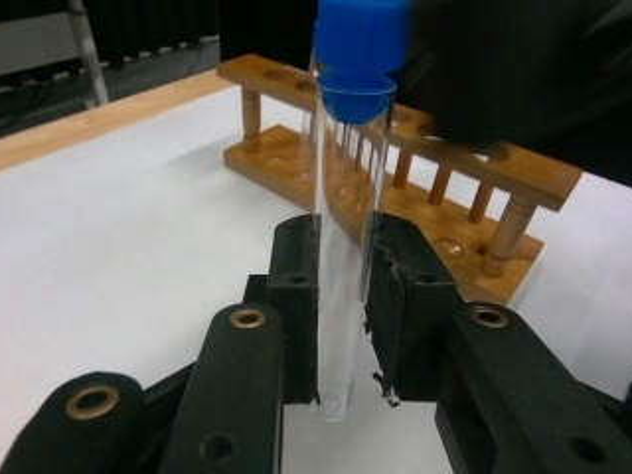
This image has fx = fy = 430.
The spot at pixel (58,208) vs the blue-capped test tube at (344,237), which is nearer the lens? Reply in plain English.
Looking at the spot at pixel (58,208) and the blue-capped test tube at (344,237), the camera sits closer to the blue-capped test tube at (344,237).
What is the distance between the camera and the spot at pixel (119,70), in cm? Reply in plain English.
Measured from the camera, the spot at pixel (119,70) is 209.4 centimetres away.
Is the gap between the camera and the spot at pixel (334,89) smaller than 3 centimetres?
no
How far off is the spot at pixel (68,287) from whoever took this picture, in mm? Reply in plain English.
Along the camera's viewing axis, the spot at pixel (68,287) is 252 millimetres out.
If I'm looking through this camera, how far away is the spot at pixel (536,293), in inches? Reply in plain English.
The distance from the camera to the spot at pixel (536,293) is 10.8 inches.
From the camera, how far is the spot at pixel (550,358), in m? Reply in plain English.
The spot at pixel (550,358) appears at a camera distance of 0.063 metres.
